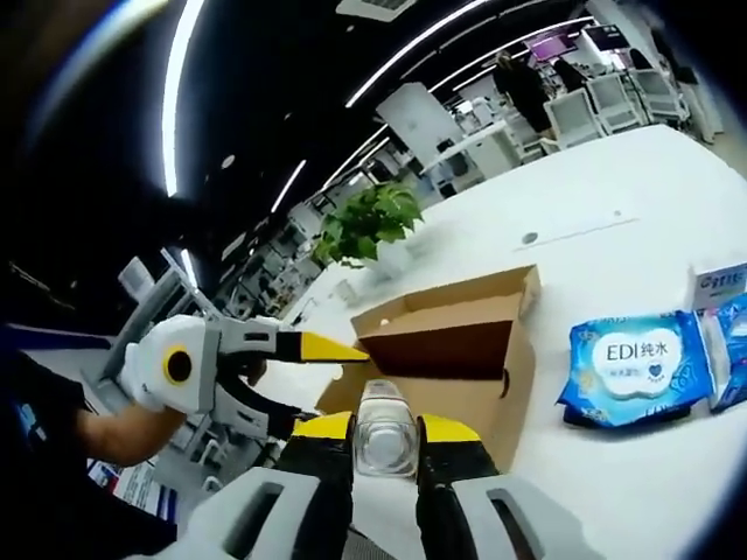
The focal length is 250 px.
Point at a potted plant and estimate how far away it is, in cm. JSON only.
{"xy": [368, 228], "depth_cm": 68.7}
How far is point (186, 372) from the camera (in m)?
0.128
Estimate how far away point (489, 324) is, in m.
0.256
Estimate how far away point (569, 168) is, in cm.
52.4
